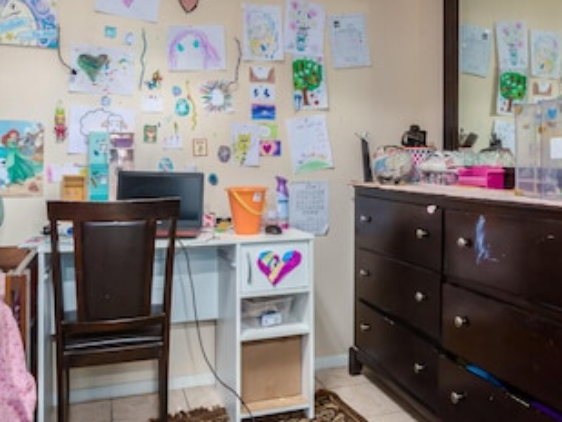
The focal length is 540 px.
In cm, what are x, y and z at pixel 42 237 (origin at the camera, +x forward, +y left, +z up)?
(233, 100, -10)

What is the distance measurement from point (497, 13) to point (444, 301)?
4.28 feet

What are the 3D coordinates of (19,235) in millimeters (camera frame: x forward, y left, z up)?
(2457, 1162, -101)

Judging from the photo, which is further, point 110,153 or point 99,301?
point 110,153

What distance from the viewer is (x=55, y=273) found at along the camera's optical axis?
195 centimetres

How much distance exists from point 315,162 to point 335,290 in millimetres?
702

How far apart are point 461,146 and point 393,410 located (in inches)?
49.7

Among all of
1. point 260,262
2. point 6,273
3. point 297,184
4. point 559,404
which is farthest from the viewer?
point 297,184

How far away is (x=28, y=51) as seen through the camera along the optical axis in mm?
2416

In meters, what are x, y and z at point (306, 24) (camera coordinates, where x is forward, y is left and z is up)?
(2.75, -0.13, 0.98)

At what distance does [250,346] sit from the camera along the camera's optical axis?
92.4 inches

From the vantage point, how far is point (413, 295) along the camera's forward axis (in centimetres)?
224

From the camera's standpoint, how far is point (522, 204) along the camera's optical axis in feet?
5.31

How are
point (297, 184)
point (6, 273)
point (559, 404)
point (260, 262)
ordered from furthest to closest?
point (297, 184)
point (260, 262)
point (6, 273)
point (559, 404)

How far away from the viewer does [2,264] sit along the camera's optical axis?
6.75 ft

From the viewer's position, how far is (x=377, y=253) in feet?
8.30

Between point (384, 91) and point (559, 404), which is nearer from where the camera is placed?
point (559, 404)

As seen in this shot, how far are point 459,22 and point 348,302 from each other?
1574 mm

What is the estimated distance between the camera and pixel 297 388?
244 centimetres

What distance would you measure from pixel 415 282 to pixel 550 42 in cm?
109

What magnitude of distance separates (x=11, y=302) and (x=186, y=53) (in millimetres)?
1400

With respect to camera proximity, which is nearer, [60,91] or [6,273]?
[6,273]

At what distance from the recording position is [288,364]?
2420 millimetres
